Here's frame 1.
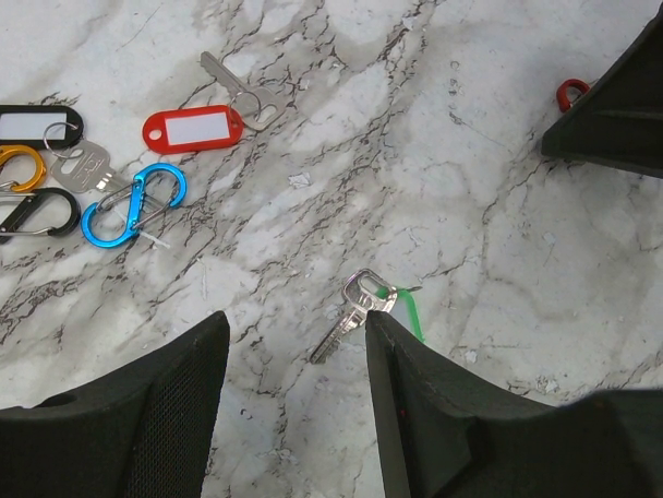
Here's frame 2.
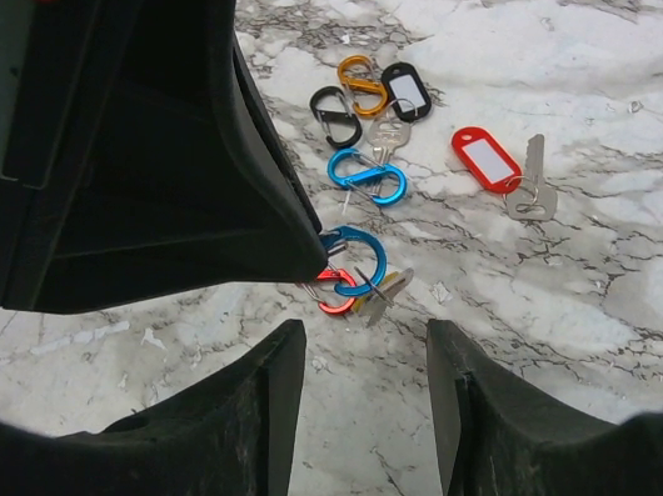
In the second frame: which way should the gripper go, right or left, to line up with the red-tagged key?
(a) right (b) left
(a)
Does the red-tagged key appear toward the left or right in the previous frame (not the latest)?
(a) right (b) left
(b)
